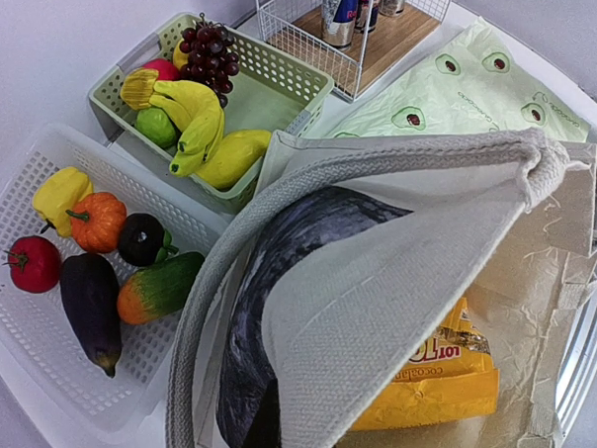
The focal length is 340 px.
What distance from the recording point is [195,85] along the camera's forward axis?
0.373m

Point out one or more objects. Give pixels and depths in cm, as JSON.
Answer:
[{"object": "bananas", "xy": [195, 126], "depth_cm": 30.0}, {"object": "basket", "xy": [278, 71], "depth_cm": 44.3}]

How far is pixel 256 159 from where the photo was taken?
0.398m

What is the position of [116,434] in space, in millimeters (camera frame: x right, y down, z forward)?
(-174, 204, 248)

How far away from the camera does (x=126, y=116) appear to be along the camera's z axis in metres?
0.470

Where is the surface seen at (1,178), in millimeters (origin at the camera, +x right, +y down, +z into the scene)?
(-406, -61, 333)

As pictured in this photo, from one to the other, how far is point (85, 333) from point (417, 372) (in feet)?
1.126

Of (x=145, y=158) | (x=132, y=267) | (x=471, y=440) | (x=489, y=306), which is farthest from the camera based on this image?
(x=145, y=158)

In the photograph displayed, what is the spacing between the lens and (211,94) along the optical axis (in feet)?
1.187

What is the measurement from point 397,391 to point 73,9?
530 mm

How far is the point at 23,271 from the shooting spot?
0.332 meters

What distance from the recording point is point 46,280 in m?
0.351

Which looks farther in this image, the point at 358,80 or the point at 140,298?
the point at 358,80

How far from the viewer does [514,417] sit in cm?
20.9

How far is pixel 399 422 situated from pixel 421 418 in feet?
0.056

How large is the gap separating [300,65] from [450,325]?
0.355 m

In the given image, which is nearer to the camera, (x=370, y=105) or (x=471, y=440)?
(x=471, y=440)

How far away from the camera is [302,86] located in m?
0.441
